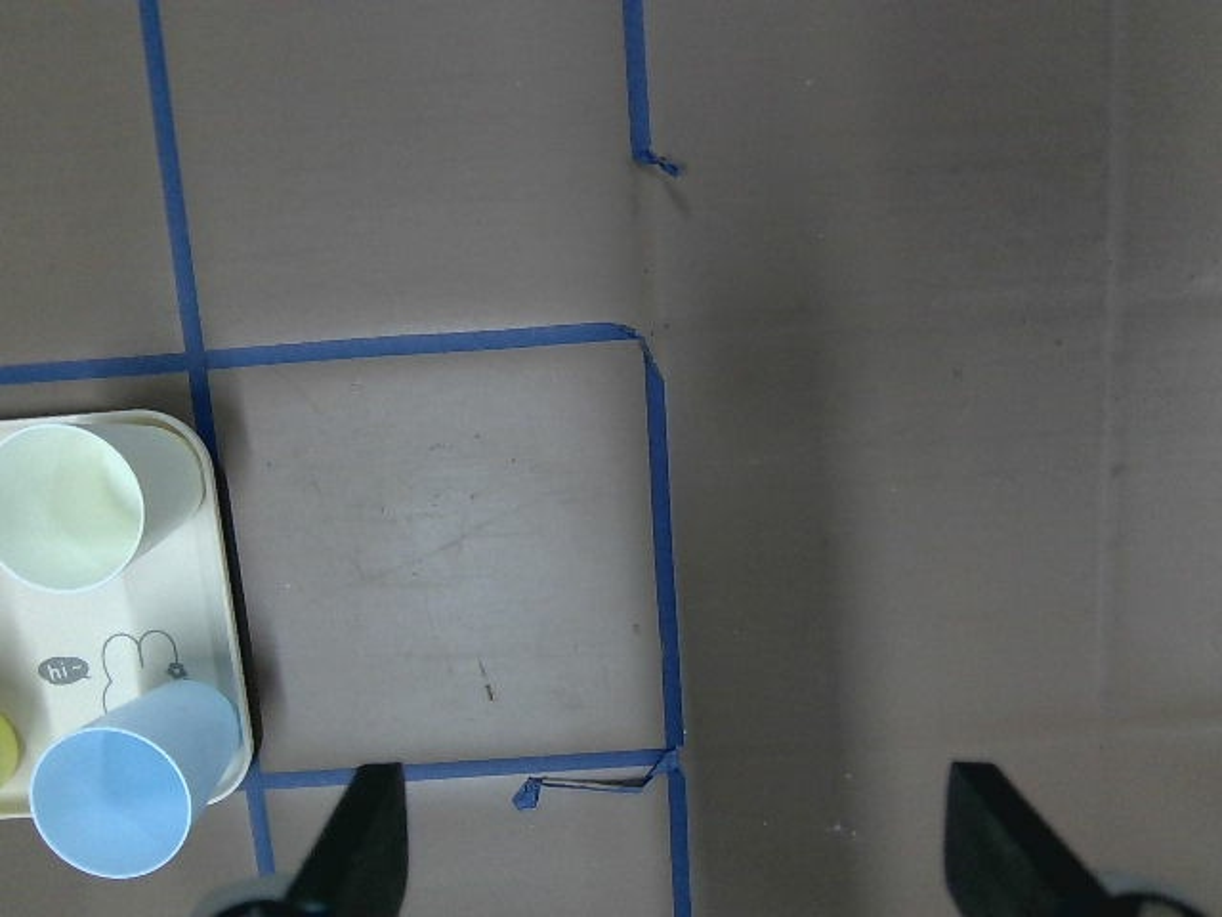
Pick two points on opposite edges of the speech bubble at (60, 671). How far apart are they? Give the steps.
True span ≈ 2.8 cm
Edge pixels: (39, 671), (88, 671)
Span in pixels = 88 − 39 = 49 px
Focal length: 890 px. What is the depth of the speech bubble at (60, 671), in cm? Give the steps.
Distance = focal length × true span / span in pixels = 890 × 2.8 / 49 = 50.9 cm
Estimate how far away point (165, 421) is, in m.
0.460
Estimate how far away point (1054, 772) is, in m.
0.502
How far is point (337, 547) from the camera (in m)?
0.482
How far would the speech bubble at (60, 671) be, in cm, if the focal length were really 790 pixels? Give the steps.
Distance = focal length × true span / span in pixels = 790 × 2.8 / 49 = 45.1 cm
